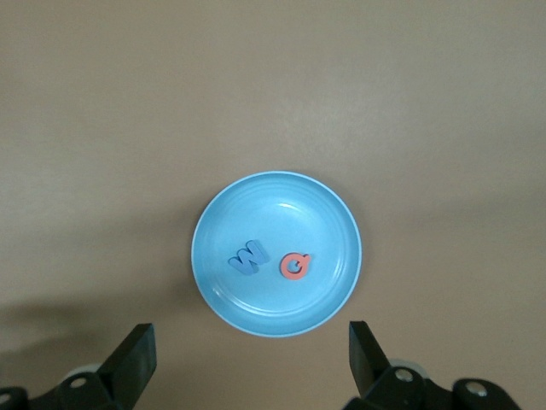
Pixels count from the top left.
range to the surface at <93, 160>: 15.5 inches
the surface at <223, 256> distance from lens: 15.7 inches
nearer of the surface at <119, 350> and the blue plate located at <281, 209>: The surface at <119, 350>
the surface at <364, 28> z-depth: 15.0 inches
Euclidean the blue plate located at <281, 209>–the surface at <505, 368>: 14.4 inches
the surface at <119, 350> distance from the surface at <93, 160>: 13.0 inches
Distance (the surface at <223, 256>, the surface at <510, 260>): 14.2 inches
